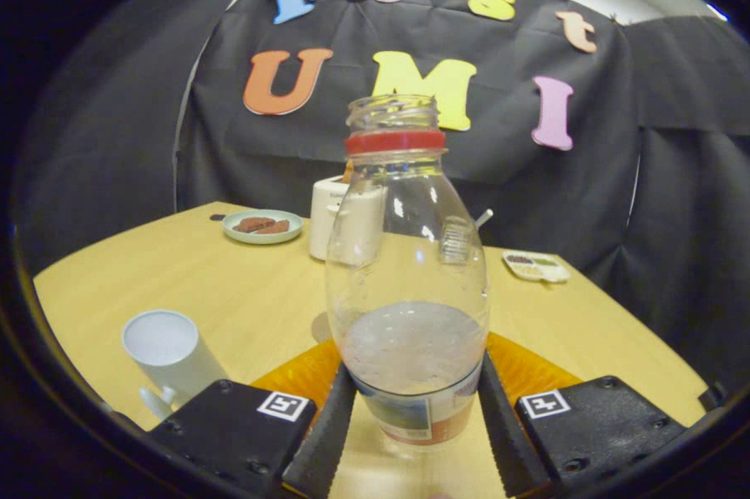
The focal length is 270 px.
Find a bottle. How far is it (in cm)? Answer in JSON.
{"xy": [404, 256], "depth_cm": 8.3}
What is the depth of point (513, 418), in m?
0.06
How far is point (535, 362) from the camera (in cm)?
9.8
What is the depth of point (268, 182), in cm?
79.7
